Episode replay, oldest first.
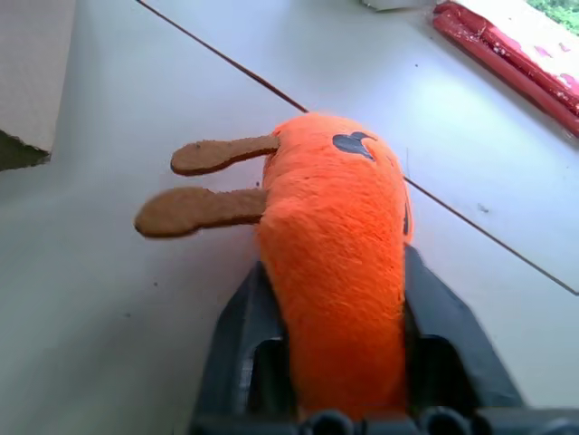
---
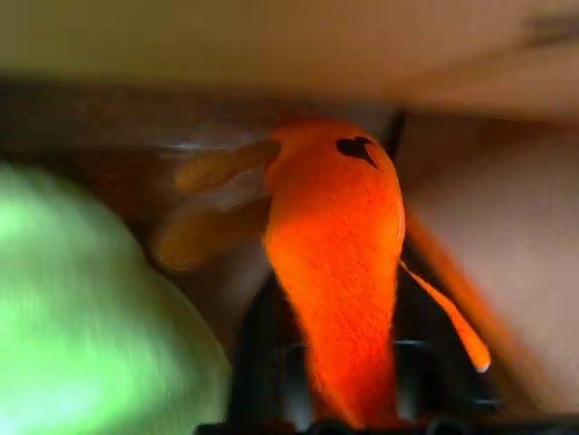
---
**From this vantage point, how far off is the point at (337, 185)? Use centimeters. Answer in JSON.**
{"answer_cm": 9.4}

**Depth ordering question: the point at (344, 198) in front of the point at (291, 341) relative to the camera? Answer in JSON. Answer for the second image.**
{"answer": false}

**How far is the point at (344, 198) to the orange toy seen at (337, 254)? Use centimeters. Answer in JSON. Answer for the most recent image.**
{"answer_cm": 2.0}

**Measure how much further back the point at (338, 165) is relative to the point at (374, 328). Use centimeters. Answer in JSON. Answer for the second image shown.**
{"answer_cm": 3.2}

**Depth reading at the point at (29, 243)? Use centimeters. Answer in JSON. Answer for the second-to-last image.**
{"answer_cm": 9.2}

